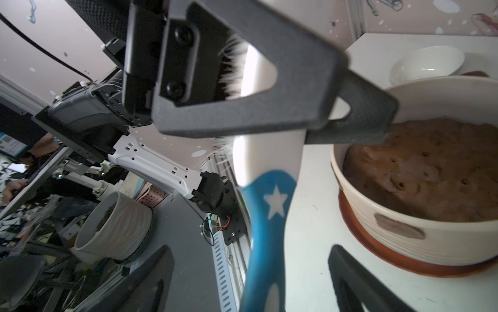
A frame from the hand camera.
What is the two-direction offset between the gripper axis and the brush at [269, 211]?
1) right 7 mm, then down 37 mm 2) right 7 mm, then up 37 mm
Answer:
2
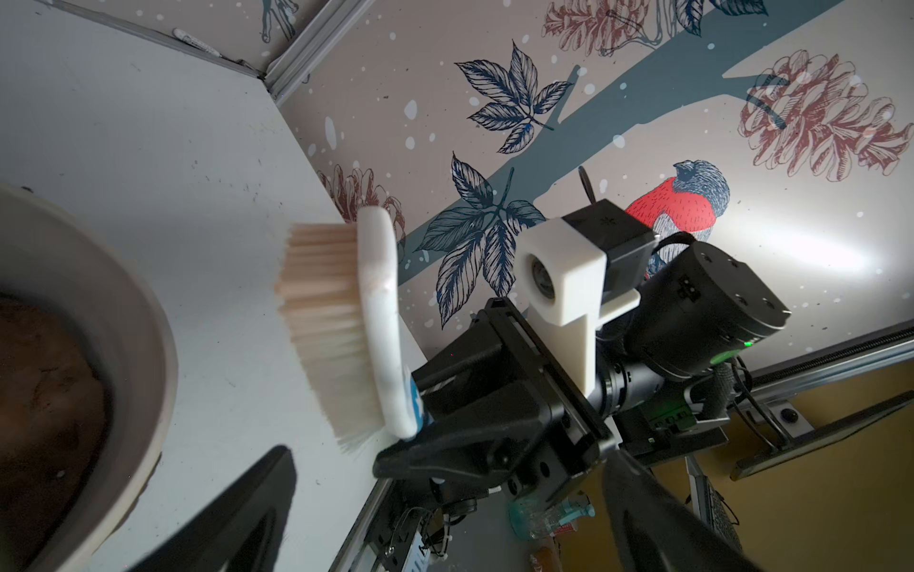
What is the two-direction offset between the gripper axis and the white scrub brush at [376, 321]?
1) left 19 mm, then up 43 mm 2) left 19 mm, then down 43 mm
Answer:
1
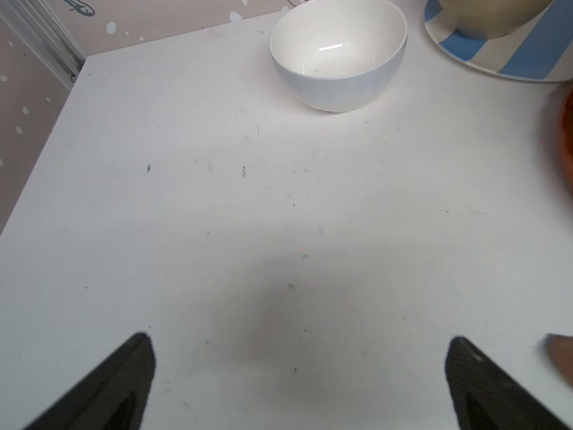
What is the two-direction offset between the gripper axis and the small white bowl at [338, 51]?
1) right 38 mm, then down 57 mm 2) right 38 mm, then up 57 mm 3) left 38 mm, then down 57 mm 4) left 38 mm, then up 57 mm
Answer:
2
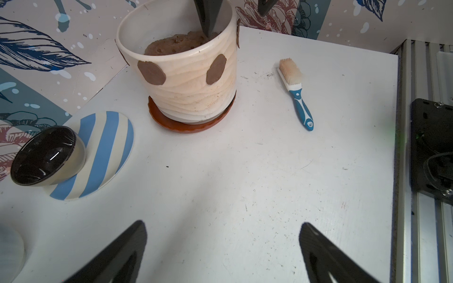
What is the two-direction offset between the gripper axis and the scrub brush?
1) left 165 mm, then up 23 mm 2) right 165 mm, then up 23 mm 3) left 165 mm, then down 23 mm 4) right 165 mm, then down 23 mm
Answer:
2
